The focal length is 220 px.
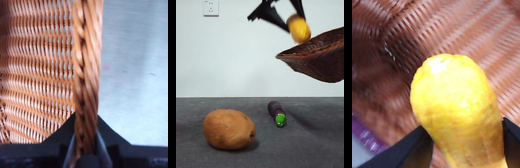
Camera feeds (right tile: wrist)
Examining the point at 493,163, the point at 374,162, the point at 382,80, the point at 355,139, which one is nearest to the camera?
the point at 374,162

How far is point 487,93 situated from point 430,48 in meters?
0.16

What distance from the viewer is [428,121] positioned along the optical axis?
0.10m

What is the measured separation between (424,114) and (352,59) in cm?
15.7

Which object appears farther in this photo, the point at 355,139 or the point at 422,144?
the point at 355,139

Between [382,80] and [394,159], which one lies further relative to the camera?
[382,80]

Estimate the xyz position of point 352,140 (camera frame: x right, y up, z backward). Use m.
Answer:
(-0.111, -0.076, -0.321)

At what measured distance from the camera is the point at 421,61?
0.820 ft

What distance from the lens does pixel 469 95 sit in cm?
9.1

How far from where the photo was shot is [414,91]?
99 millimetres

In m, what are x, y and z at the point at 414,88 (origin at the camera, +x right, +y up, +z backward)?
(-0.009, -0.002, -0.100)

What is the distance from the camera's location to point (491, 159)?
0.11m

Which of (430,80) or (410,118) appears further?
(410,118)

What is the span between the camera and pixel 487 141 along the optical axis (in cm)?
10.2

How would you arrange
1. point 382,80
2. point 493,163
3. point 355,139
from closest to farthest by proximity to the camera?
1. point 493,163
2. point 382,80
3. point 355,139

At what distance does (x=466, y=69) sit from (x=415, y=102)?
0.03 m

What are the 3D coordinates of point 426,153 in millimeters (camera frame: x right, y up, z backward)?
(-5, -35, -114)

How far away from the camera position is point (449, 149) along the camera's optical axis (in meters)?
0.10

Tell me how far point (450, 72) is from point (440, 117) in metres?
0.02

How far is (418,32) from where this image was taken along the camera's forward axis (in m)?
0.24

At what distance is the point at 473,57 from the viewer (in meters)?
0.24
